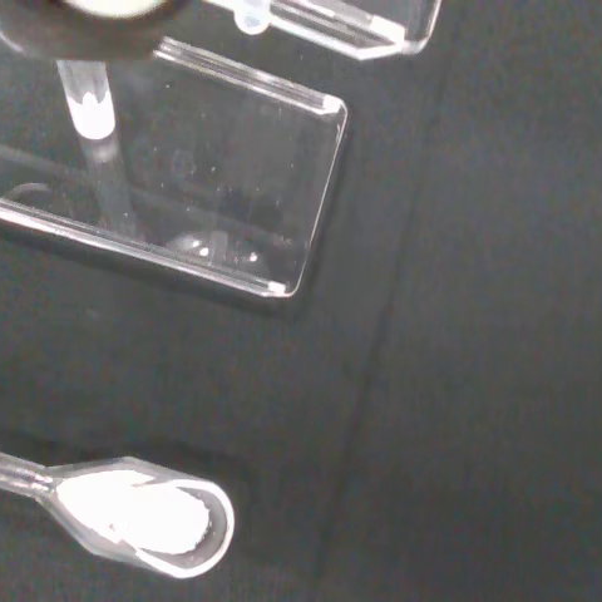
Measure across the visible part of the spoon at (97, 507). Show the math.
True size ≈ 3.3 cm
Opposite edges: (86, 550), (111, 460)
Size in the image = √((111 - 86)² + (550 - 460)²) = 93 px
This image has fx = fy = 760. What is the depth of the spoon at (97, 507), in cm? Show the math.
Depth = focal length × true size / size in the image = 760 × 3.3 / 93 = 27.0 cm
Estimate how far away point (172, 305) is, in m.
0.316
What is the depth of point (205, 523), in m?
0.290
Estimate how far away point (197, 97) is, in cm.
33.8
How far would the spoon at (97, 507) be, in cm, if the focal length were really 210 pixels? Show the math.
Depth = focal length × true size / size in the image = 210 × 3.3 / 93 = 7.5 cm
